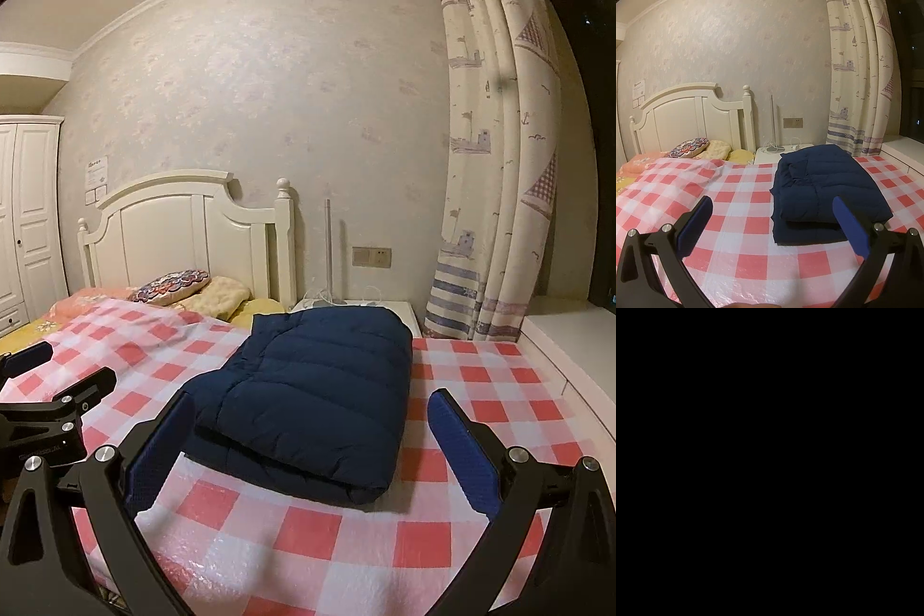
Taking depth into account, the white nightstand located at x=771, y=156 and the white headboard located at x=690, y=119 are 824mm apart.
Measured point to point, the red-and-white checked cover located at x=735, y=194 and the patterned curtain located at x=856, y=78 are 994mm apart.
Looking at the white headboard located at x=690, y=119 and the patterned curtain located at x=856, y=78, what sits nearer the lens is the patterned curtain.
Point x=665, y=175 appears at a camera distance of 438mm.
From the camera's viewpoint, the closer of the navy quilted jacket located at x=823, y=187 and point x=734, y=67 is the navy quilted jacket located at x=823, y=187.
The z-distance from the camera to the red-and-white checked cover located at x=735, y=194 is 435mm.
The white nightstand located at x=771, y=156 lies at roughly 1112mm from the camera.
The camera is separated from point x=773, y=77 by 1136mm.
